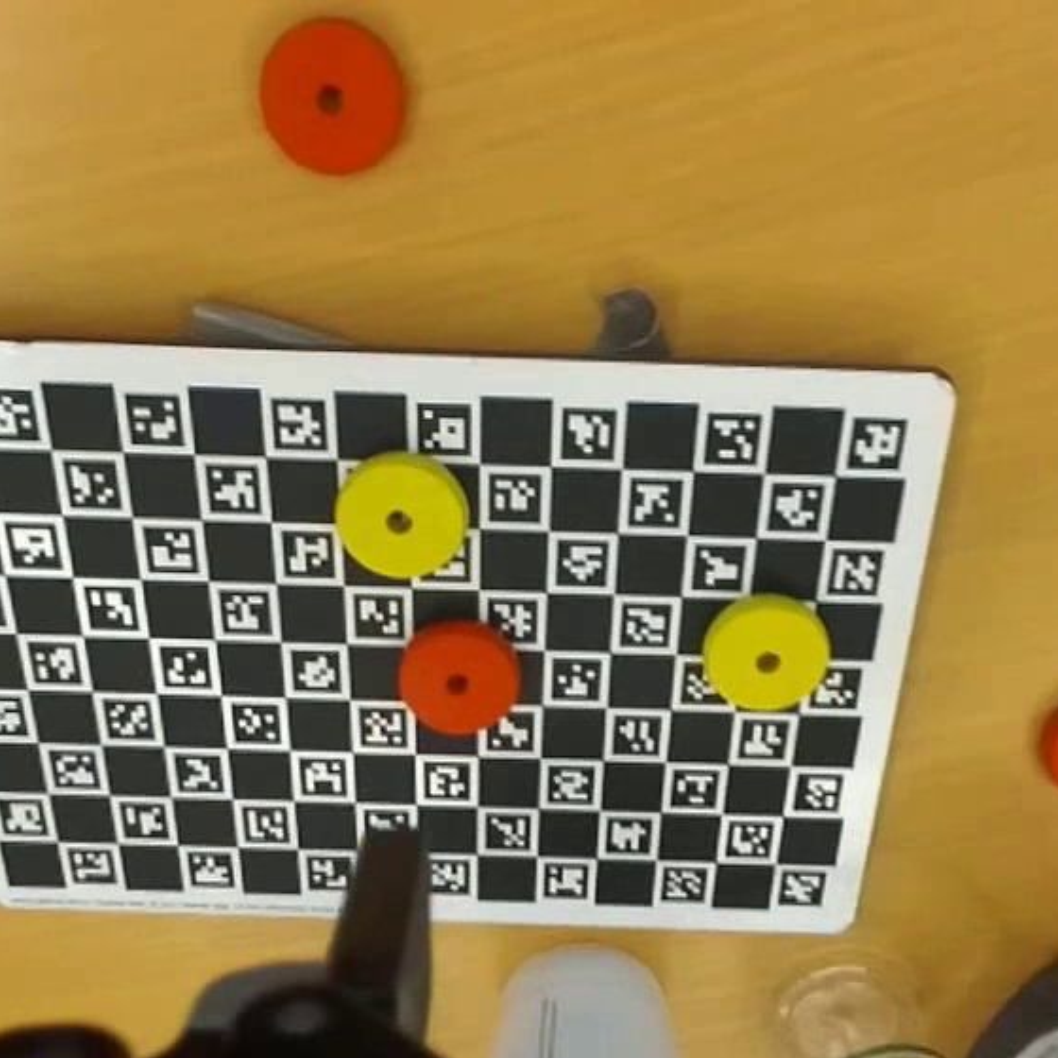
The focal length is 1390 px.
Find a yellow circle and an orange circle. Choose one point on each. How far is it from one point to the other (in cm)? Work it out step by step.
Yellow circle: at (769, 645), depth ≈ 40.7 cm
Orange circle: at (333, 78), depth ≈ 35.2 cm
Gap in the image plane ≈ 18.6 cm
Depth gap = 40.7 − 35.2 = 5.5 cm
Straight-line distance = √(gap in the image plane² + depth gap²) = √(18.6² + 5.5²) = 19.4 cm
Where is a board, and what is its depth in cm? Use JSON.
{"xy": [165, 635], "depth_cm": 41.8}
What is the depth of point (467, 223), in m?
0.376
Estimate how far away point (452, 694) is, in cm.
41.7
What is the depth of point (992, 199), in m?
0.371
